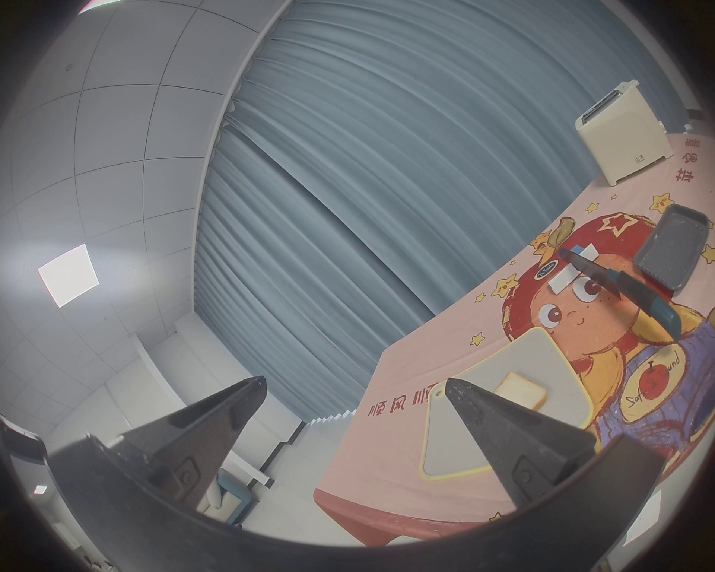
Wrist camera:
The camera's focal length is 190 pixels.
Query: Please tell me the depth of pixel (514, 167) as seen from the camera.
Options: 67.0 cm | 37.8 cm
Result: 67.0 cm
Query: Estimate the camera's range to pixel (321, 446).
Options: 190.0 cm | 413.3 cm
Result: 190.0 cm
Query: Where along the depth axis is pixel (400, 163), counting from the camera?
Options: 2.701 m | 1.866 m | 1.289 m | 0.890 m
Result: 0.890 m
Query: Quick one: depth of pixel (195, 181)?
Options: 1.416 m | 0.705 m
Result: 1.416 m
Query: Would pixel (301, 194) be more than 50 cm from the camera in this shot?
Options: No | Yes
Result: Yes
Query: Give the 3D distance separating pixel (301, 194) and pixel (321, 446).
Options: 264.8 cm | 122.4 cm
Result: 264.8 cm
